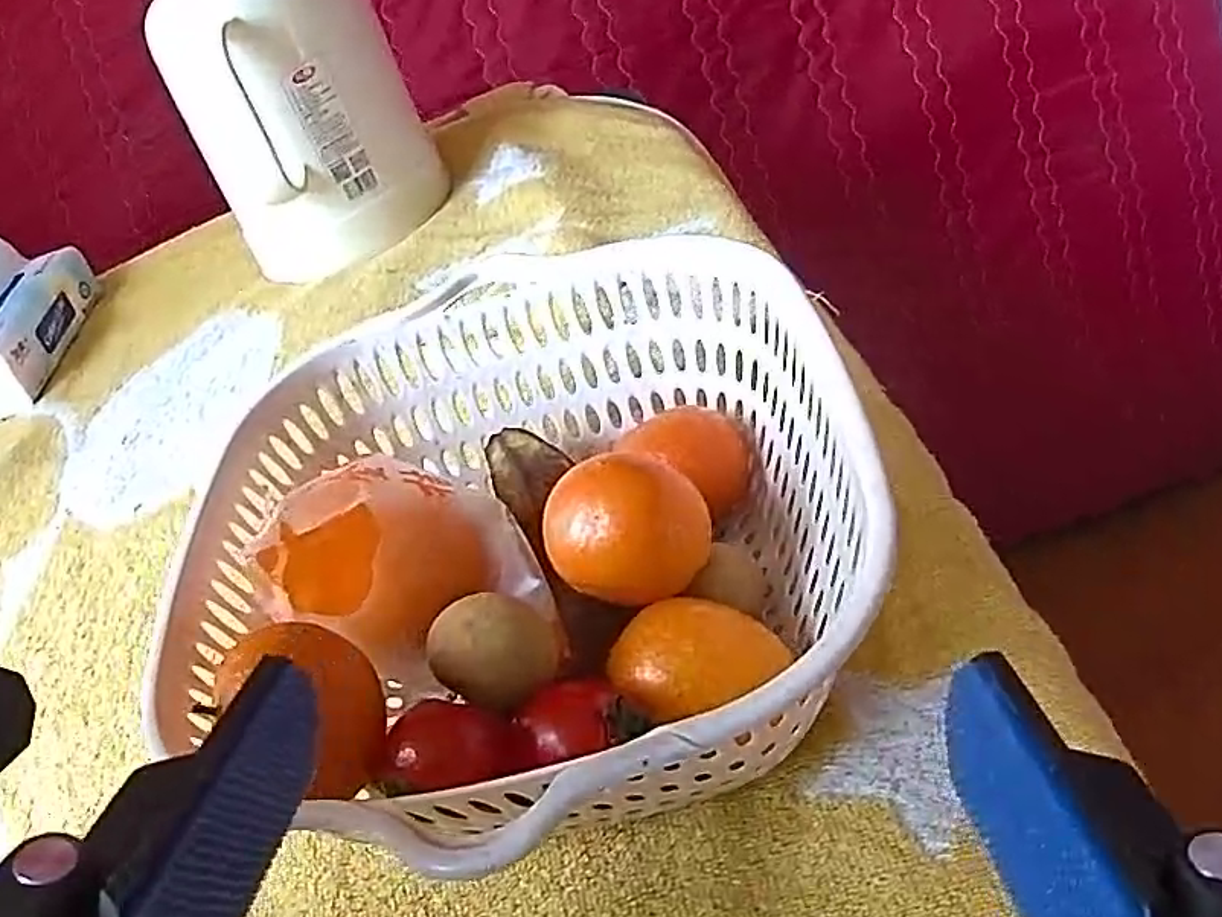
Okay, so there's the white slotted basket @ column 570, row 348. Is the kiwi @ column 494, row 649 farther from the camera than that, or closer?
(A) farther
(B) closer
B

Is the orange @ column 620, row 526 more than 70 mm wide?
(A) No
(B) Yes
A

